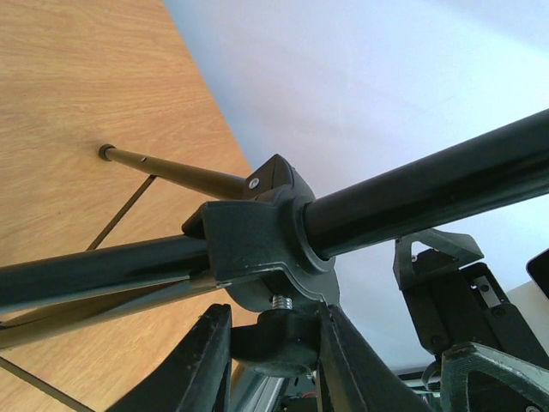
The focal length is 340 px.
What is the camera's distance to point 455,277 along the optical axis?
24.6 cm

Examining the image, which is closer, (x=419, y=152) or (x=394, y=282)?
(x=419, y=152)

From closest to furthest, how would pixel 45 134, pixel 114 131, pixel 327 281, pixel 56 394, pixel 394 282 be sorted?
pixel 327 281, pixel 56 394, pixel 45 134, pixel 114 131, pixel 394 282

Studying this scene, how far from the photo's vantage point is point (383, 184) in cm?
10.4

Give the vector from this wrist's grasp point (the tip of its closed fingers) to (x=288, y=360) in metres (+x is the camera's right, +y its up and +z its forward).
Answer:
(0.004, -0.006, -0.010)

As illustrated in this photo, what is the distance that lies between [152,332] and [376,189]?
0.32 metres

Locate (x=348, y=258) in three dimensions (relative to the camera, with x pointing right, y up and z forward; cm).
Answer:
(16.0, -11.5, 69.6)

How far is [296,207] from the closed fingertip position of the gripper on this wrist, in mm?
36

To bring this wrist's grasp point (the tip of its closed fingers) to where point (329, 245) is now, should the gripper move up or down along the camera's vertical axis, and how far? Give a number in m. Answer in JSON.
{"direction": "up", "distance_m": 0.020}

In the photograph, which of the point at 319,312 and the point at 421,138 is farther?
the point at 421,138

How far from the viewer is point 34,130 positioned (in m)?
0.32

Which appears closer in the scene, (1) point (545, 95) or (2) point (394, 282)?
(1) point (545, 95)

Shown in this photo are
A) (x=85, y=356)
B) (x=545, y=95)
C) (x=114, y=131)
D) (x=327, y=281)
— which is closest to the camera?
(x=327, y=281)

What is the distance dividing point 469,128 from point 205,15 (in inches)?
19.58

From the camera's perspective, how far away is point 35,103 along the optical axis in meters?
0.33

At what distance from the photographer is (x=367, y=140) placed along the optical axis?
23.38 inches

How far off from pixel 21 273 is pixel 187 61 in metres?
0.57

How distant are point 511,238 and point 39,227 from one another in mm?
680

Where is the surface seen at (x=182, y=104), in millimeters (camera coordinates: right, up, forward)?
(-141, 156, 527)

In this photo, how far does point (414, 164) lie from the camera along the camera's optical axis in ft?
0.34

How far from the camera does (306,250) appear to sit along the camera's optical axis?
4.03 inches

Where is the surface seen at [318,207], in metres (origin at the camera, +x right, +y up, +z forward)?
(0.016, -0.001, 0.112)

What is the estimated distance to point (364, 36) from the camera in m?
0.54

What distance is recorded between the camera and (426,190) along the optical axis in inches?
3.76

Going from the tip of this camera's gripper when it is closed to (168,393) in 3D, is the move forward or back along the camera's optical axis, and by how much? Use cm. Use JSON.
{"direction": "back", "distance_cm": 3.8}

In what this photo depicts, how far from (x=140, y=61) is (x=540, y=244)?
2.309ft

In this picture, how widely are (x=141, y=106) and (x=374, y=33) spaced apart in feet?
1.24
